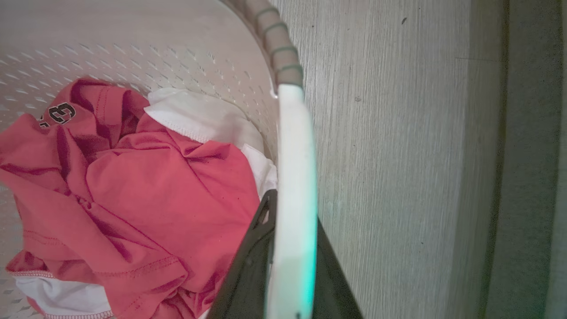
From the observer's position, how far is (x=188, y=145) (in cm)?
16.1

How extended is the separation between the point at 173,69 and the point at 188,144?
0.052 metres

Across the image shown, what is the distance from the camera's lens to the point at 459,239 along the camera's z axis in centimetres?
20.2

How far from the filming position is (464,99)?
19.9cm

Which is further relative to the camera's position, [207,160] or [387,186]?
[387,186]

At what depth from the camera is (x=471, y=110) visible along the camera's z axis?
199 mm

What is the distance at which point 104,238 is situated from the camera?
141 mm

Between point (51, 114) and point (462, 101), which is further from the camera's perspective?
point (462, 101)

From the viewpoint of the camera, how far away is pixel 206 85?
0.153m

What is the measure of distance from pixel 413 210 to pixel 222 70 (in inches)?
8.12

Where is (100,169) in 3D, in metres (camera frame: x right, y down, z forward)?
(-0.132, 0.009, 0.155)

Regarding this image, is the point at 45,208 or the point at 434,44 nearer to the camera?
the point at 45,208

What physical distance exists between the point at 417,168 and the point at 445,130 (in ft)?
0.145

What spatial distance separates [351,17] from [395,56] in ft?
0.192

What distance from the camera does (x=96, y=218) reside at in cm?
14.7

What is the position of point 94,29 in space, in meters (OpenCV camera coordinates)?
(-0.106, -0.072, 0.118)

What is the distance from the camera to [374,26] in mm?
210

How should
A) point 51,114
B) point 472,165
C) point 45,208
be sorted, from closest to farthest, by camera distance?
1. point 45,208
2. point 51,114
3. point 472,165

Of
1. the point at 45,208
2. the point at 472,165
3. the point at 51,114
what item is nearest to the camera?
the point at 45,208

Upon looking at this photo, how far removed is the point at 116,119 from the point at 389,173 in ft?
0.793

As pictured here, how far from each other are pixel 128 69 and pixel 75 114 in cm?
6.0

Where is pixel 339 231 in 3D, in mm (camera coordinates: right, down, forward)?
(56, 74, 215)

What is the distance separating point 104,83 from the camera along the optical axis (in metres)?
0.169
